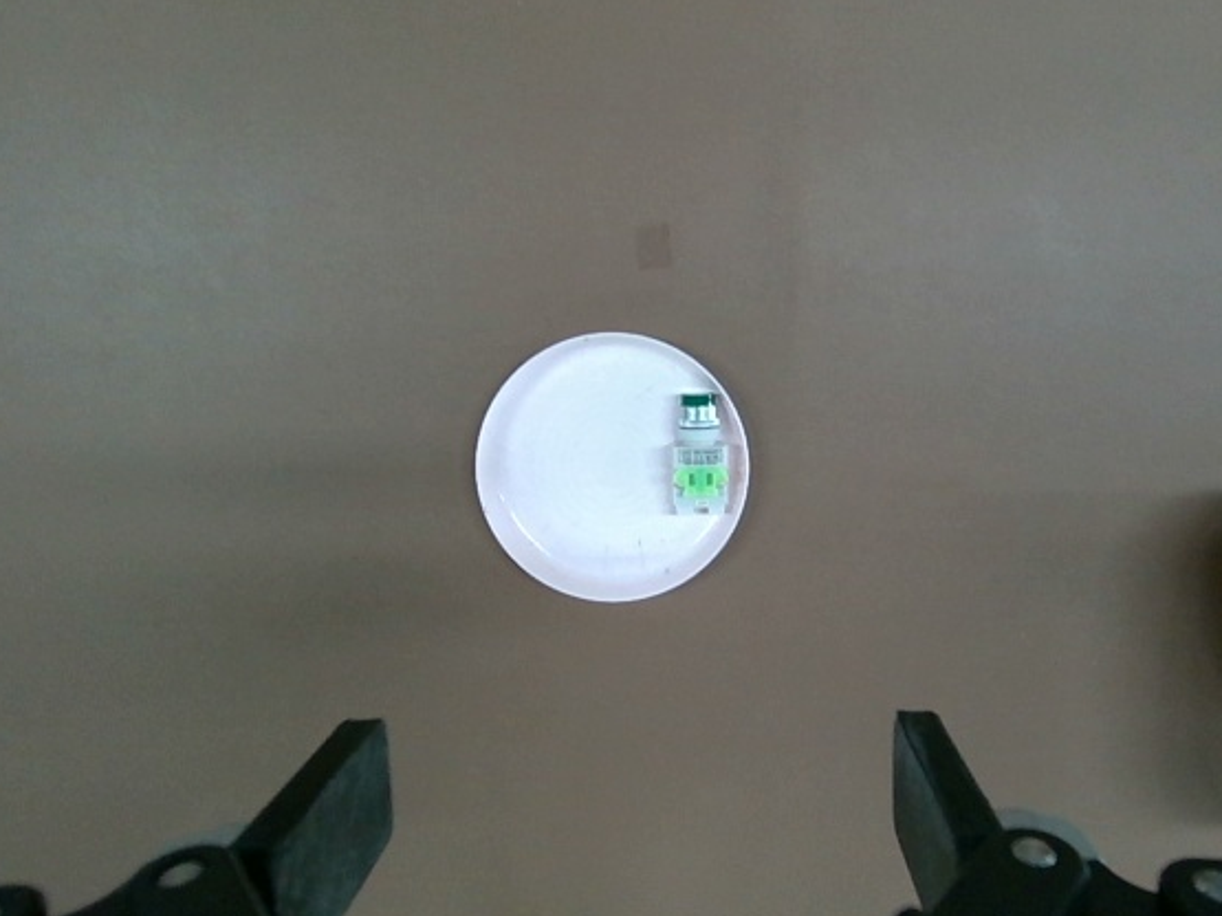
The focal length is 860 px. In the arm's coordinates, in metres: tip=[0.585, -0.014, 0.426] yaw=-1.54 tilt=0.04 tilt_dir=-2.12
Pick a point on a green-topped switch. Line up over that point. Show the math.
Green-topped switch: pixel (694, 454)
Spot straight below the gripper: (666, 433)
Error right in the picture ≈ 0.019 m
Error up in the picture ≈ -0.011 m
Picture right, in the arm's axes = (cos(yaw), sin(yaw)) = (cos(-1.54), sin(-1.54)) = (0.031, -1.000)
Picture up, in the arm's axes = (-sin(yaw), cos(yaw)) = (1.000, 0.031)
Move = error right × picture right + error up × picture up = 0.019 × (0.031, -1.000) + (-0.011) × (1.000, 0.031) = (-0.010, -0.019) m
New position = tip + move = (0.585, -0.014) + (-0.010, -0.019) = (0.575, -0.033) m
Length of the move = √((-0.010)² + (-0.019)²) = 0.021 m
Lined up before moving (within 0.02 m)? 0.021 ≥ 0.02, so no
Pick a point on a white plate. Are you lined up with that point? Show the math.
White plate: pixel (566, 500)
Spot straight below the gripper: (666, 433)
Error right in the picture ≈ -0.070 m
Error up in the picture ≈ -0.045 m
Picture right, in the arm's axes = (cos(yaw), sin(yaw)) = (cos(-1.54), sin(-1.54)) = (0.031, -1.000)
Picture up, in the arm's axes = (-sin(yaw), cos(yaw)) = (1.000, 0.031)
Move = error right × picture right + error up × picture up = -0.070 × (0.031, -1.000) + (-0.045) × (1.000, 0.031) = (-0.047, 0.069) m
New position = tip + move = (0.585, -0.014) + (-0.047, 0.069) = (0.538, 0.055) m
Length of the move = √((-0.047)² + 0.069²) = 0.083 m
Lined up (within 0.02 m)? 0.083 ≥ 0.02, so no
